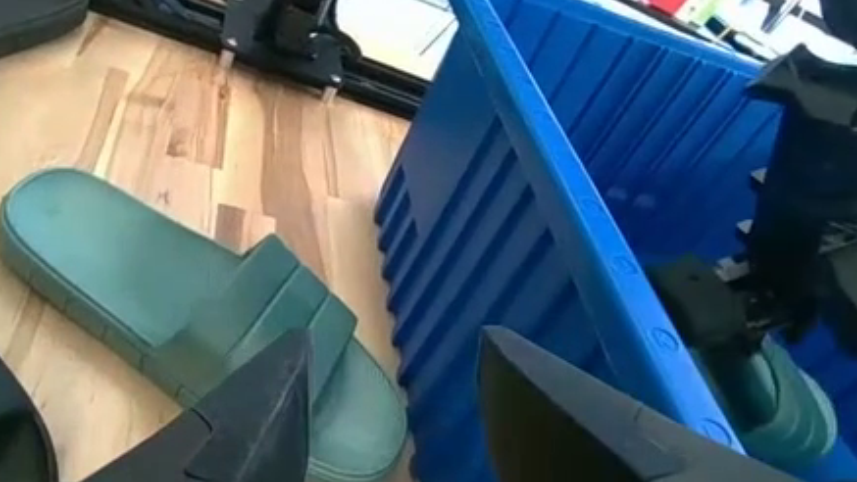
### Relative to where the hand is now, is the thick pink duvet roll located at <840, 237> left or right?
thick pink duvet roll not found

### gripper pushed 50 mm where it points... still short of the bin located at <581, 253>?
yes

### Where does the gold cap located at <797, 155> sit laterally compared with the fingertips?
not in view

